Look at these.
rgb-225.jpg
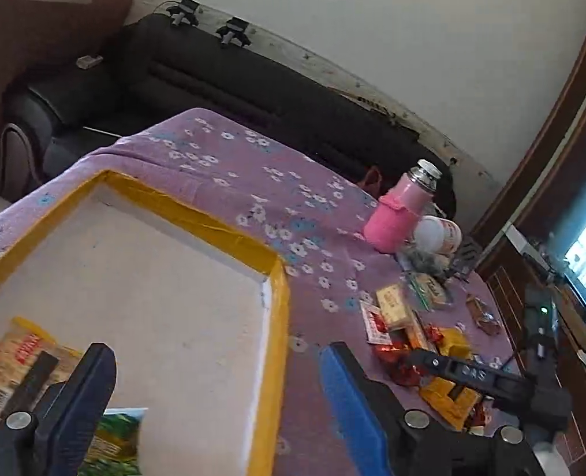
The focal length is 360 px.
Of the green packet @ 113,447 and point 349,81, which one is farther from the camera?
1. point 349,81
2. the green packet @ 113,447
1. point 349,81
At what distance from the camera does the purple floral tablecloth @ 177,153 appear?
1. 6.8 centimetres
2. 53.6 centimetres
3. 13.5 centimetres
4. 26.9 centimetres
2. 53.6 centimetres
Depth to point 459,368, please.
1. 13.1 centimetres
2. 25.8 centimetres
2. 25.8 centimetres
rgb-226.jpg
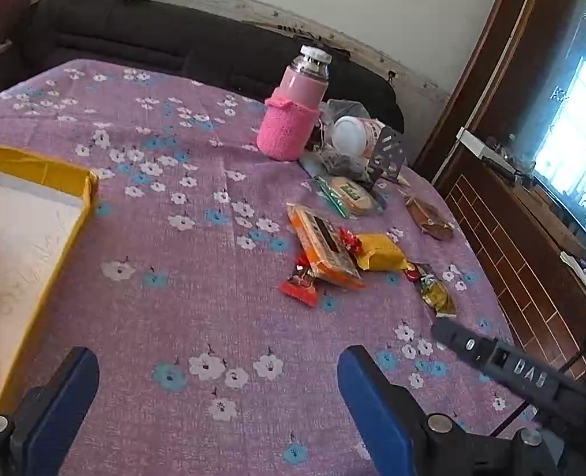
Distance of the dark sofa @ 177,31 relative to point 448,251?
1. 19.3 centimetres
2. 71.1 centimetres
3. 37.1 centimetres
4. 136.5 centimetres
4. 136.5 centimetres
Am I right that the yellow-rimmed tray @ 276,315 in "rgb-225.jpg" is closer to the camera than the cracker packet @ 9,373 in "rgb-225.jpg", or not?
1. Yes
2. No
2. No
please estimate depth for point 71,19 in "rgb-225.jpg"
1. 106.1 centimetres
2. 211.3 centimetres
1. 106.1 centimetres
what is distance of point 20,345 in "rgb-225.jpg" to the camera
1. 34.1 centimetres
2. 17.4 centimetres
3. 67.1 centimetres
2. 17.4 centimetres
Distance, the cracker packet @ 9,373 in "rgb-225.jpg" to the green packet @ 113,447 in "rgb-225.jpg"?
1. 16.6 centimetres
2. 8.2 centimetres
2. 8.2 centimetres
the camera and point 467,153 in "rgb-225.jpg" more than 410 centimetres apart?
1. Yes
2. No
2. No
